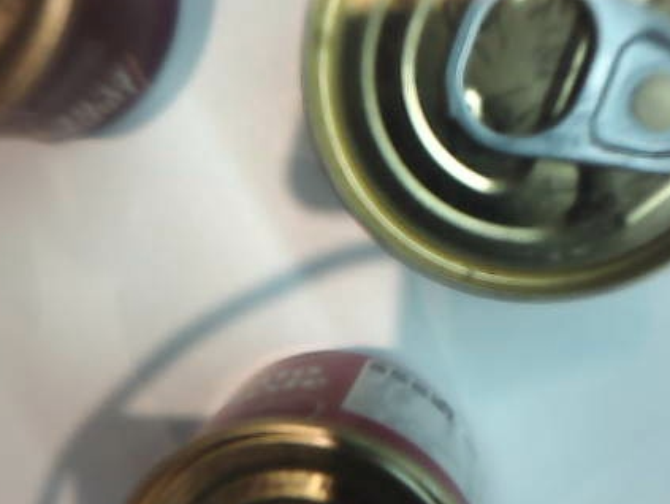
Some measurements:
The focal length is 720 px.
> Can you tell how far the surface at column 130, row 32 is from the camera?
10.8cm
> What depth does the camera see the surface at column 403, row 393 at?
11.6cm
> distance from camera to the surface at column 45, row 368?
13.9cm
